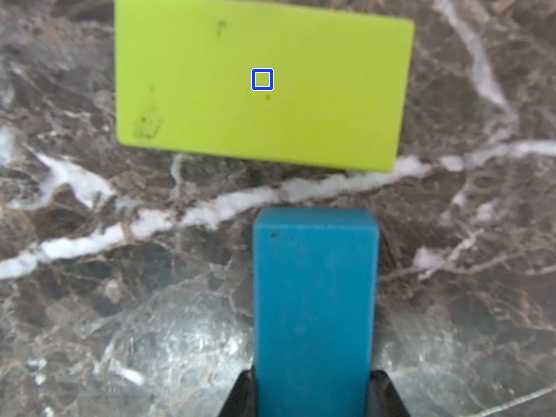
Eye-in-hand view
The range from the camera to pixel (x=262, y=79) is 7.1 cm.
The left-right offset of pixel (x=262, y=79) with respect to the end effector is 1.1 cm to the left.
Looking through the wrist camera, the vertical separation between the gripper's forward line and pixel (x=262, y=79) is 7.6 cm up.
